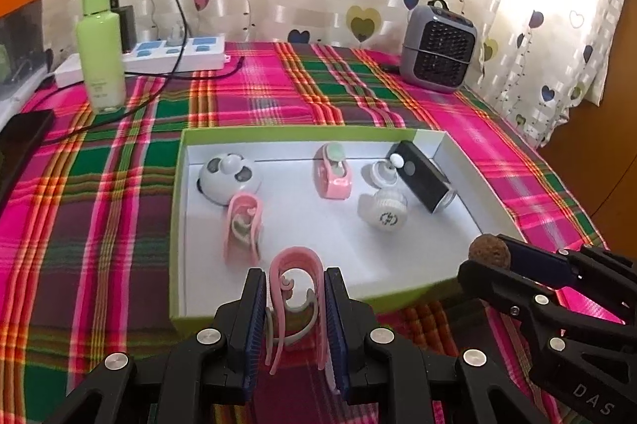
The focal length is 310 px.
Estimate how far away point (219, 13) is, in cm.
43.8
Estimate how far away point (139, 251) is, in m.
0.179
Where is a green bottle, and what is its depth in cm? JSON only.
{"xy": [98, 37], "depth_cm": 22.1}
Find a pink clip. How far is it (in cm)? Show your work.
Pixel: (244, 210)
Edges: (225, 227), (260, 229)
Span in pixels = √((260 − 225)² + (229 − 227)²) = 35 px
Actual span ≈ 2.1 cm
Depth = focal length × actual span / span in pixels = 310 × 2.1 / 35 = 18.6 cm
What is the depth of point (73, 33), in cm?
37.8
